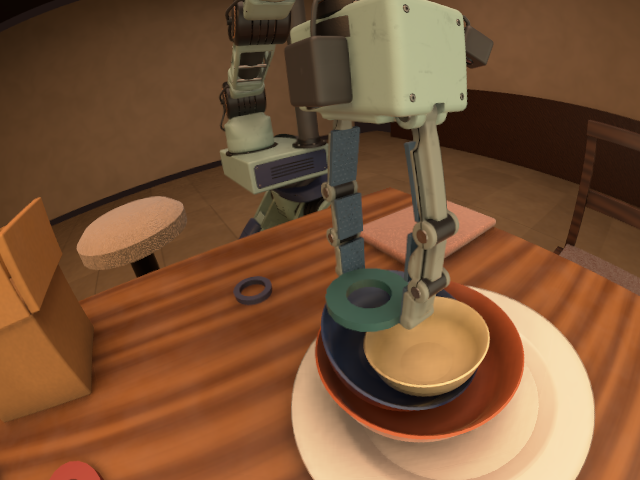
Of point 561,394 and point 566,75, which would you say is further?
point 566,75

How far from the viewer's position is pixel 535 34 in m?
2.409

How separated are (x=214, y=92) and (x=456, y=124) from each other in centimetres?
393.7

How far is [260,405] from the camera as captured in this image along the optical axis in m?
0.244

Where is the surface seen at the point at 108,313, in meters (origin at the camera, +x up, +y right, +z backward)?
(-0.110, -0.317, -0.370)

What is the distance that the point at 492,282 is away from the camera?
1.166ft

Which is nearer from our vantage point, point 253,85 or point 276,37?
point 276,37

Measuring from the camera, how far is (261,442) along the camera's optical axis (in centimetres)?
21.1

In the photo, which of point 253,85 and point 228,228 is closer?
point 253,85

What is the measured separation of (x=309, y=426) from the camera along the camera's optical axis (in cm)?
20.7

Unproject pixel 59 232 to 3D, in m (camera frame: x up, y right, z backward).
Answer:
(0.101, -3.517, -3.050)

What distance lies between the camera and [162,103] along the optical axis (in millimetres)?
4127

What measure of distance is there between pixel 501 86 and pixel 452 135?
45.30 inches

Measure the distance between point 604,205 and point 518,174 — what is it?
113.46 inches

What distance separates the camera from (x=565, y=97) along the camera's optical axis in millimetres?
2468

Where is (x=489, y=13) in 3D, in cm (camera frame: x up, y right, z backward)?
(296.3, 221.8, -276.2)

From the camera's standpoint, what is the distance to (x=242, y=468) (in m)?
0.189

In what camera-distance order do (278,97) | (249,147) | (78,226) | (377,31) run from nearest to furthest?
1. (377,31)
2. (249,147)
3. (78,226)
4. (278,97)

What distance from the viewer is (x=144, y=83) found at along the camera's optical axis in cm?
382.9

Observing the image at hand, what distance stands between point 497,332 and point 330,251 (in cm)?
28.5

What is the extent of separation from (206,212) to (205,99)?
2764 mm

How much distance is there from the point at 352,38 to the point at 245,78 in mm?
559

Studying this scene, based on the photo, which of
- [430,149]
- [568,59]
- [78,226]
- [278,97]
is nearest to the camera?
[430,149]
